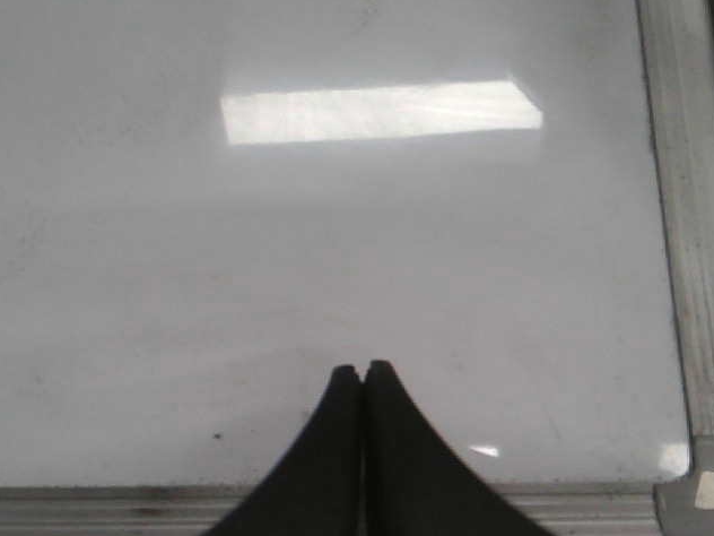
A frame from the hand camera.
How far does the spot at pixel (490, 123) lie from the point of view of this shot in cm?
15.8
Let me know the depth of the board at (338, 254). In cm, please.
15.3
For this image, determine the depth of the spot at pixel (623, 124). In cm, please.
15.7
What's the as-the-crow-flies distance from the spot at pixel (623, 124) to the board at (338, 254) in cm?
8.9
Distance of the spot at pixel (656, 399) from the lens in cm?
14.6
